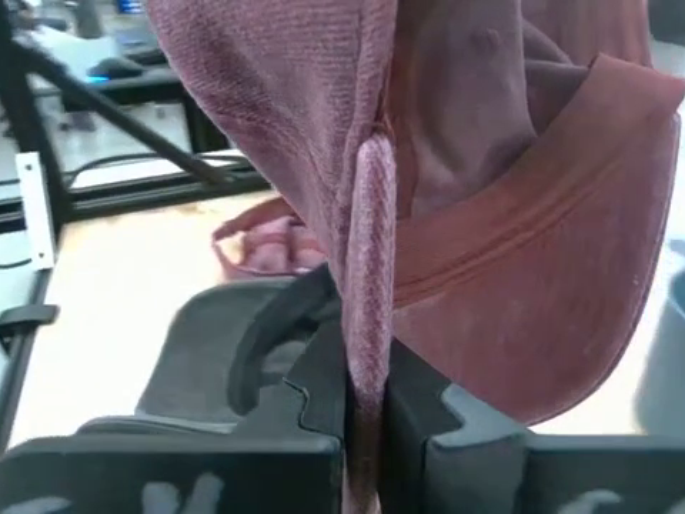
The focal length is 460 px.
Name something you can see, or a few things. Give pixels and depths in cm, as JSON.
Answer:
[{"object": "maroon hat", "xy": [370, 309], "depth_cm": 7.5}, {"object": "brim", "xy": [547, 244], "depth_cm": 14.3}]

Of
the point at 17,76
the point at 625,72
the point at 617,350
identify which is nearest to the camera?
the point at 625,72

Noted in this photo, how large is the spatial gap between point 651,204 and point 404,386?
114mm

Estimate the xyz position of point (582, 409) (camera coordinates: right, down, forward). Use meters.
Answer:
(0.198, 0.126, 0.395)

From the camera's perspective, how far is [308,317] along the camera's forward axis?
43.8 centimetres

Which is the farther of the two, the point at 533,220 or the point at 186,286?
the point at 186,286

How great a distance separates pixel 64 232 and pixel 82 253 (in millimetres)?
70

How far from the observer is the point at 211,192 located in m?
0.684

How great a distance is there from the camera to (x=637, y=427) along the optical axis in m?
0.382

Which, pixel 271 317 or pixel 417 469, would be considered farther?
pixel 271 317

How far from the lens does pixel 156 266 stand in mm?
544

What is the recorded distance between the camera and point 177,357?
1.359 ft

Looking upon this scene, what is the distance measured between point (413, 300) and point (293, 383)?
7.1 centimetres

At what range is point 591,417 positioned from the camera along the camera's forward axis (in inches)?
15.33

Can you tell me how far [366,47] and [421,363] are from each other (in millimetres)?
52

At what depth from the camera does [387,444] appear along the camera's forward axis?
0.250 feet

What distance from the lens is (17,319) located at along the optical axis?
44.8cm

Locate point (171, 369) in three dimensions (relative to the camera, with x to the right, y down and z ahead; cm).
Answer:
(-15.4, 10.1, 40.5)
